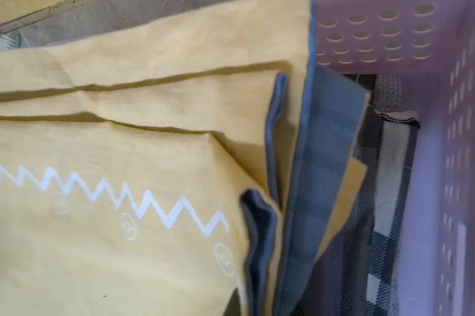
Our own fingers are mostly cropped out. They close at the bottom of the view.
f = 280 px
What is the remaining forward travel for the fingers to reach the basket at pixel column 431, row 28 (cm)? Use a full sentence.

In the pointing direction, the distance still to close between the jaws and the basket at pixel column 431, row 28 is 8.6cm.

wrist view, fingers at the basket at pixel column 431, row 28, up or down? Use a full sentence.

Seen from the hand camera, aiming at the basket at pixel column 431, row 28 calls for a shift up.

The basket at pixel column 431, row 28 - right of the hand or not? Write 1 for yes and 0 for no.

1

